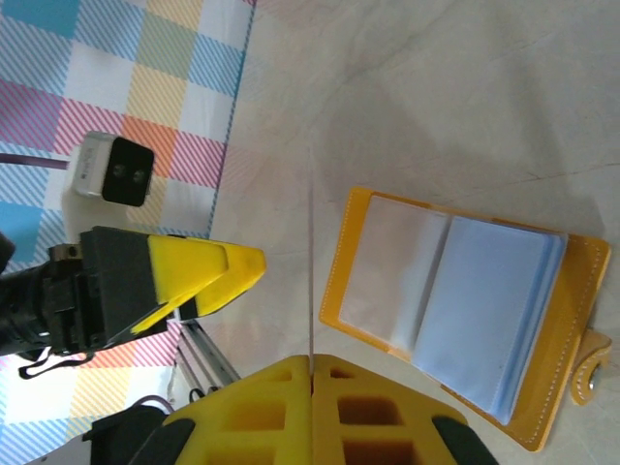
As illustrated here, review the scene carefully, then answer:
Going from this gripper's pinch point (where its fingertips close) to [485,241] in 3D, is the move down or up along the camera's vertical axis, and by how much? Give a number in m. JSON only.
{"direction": "up", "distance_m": 0.031}

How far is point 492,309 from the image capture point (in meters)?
0.20

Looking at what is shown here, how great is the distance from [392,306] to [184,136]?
556 millimetres

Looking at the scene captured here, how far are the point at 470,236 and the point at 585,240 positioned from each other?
0.06 metres

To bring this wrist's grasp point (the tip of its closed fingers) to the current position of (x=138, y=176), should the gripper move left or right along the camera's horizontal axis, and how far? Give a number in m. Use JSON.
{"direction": "left", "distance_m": 0.116}

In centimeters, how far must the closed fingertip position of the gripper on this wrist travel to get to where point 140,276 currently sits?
12.4

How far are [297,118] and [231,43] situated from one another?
14.41 inches

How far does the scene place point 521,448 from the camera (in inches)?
7.34

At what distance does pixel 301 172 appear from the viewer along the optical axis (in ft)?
1.37

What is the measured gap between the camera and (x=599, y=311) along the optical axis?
169 millimetres

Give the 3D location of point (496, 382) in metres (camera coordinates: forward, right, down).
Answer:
(0.191, 0.097, 0.075)

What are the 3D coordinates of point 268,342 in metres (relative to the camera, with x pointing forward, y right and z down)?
(0.420, -0.041, 0.120)

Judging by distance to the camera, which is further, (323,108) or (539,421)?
(323,108)

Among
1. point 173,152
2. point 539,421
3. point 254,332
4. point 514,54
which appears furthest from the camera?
point 173,152

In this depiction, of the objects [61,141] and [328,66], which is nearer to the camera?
[328,66]

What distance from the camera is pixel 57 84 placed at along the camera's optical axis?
0.58m

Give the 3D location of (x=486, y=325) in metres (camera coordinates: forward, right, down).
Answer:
(0.200, 0.096, 0.048)

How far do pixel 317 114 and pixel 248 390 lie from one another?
0.37 meters

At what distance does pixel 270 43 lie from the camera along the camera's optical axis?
1.834 feet

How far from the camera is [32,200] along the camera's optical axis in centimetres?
57.9

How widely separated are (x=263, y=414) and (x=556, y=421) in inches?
6.74

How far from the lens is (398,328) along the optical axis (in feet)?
0.82

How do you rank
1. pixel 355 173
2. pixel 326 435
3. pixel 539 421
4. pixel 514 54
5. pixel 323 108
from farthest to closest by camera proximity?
pixel 323 108 > pixel 355 173 > pixel 514 54 > pixel 539 421 > pixel 326 435

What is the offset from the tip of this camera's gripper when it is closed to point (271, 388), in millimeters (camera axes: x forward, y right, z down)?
(-20, -8, -5)

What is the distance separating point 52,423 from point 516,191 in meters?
0.77

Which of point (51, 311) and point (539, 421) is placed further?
point (51, 311)

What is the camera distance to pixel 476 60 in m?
0.24
